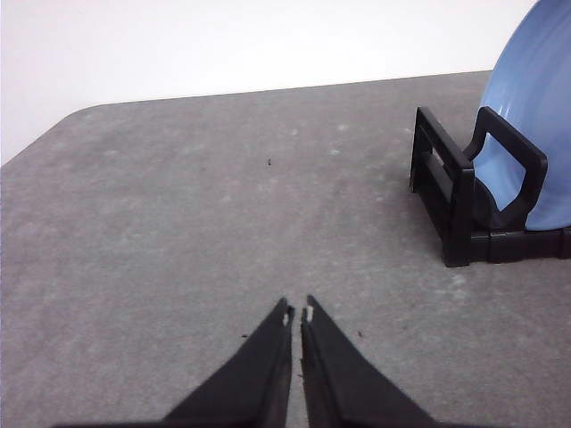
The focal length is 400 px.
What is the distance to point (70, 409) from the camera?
0.744ft

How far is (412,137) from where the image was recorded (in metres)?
0.488

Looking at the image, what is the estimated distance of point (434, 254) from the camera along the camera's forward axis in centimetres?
30.8

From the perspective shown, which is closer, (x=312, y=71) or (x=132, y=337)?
(x=132, y=337)

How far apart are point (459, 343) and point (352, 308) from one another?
0.067 meters

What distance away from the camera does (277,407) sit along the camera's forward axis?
8.9 cm

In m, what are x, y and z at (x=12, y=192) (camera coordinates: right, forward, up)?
(-0.318, 0.456, 0.023)

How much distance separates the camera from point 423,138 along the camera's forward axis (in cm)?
35.6

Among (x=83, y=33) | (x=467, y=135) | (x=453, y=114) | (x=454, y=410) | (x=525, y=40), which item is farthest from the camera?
(x=83, y=33)

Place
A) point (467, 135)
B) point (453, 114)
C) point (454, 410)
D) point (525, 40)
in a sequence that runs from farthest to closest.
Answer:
point (453, 114)
point (467, 135)
point (525, 40)
point (454, 410)

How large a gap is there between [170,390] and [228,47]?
569 mm

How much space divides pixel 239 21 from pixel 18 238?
0.453m

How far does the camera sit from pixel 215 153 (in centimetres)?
49.8

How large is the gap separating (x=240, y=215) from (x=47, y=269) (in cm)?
16.3

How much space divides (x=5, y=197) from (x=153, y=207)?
18.4 cm

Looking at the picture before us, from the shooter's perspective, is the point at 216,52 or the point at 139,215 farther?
the point at 216,52

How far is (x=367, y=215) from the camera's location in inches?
14.13

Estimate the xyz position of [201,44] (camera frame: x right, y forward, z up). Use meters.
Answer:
(-0.155, 0.659, 0.274)

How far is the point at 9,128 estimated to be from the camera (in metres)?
0.723

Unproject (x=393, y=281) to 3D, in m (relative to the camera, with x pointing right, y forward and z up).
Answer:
(0.069, 0.288, -0.049)

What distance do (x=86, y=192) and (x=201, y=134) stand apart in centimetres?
17.2

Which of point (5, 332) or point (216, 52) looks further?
point (216, 52)

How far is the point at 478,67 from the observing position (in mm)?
685
